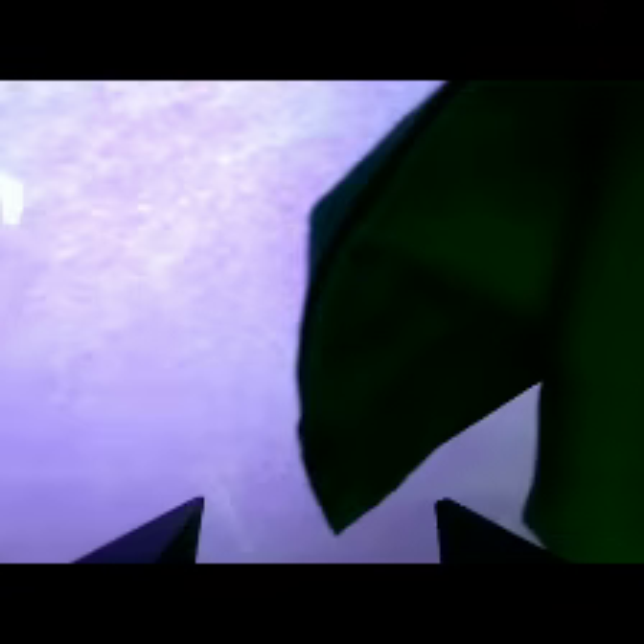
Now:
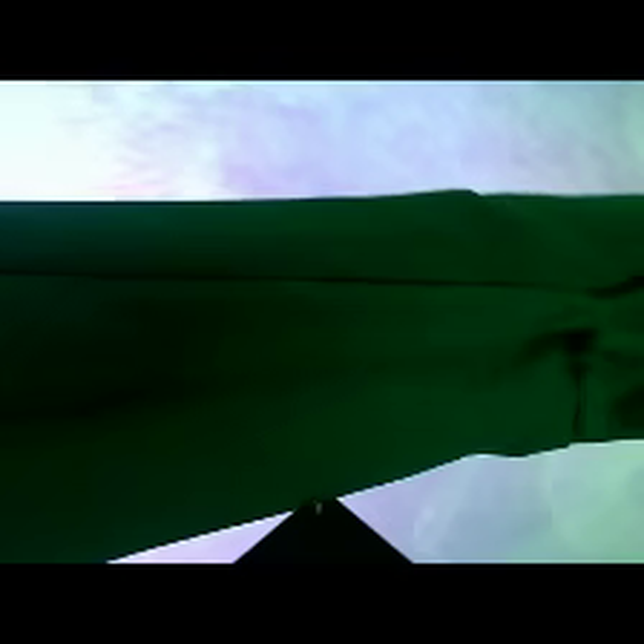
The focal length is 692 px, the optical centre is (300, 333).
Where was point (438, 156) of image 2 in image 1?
out of view
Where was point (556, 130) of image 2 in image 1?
out of view
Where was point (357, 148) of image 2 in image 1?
out of view
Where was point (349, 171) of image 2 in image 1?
out of view
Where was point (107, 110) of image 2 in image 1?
out of view
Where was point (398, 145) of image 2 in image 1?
out of view
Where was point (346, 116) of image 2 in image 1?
out of view
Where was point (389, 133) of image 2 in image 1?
out of view
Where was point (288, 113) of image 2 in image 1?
out of view
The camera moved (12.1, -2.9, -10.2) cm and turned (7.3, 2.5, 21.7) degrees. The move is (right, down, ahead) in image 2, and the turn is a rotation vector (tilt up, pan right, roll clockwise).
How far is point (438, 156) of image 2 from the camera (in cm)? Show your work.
Match in image 1: out of view, so can't triangulate
Depth by eye ~ 37.5 cm
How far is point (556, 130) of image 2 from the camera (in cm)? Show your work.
Match in image 1: out of view, so can't triangulate
Depth by eye ~ 42.6 cm
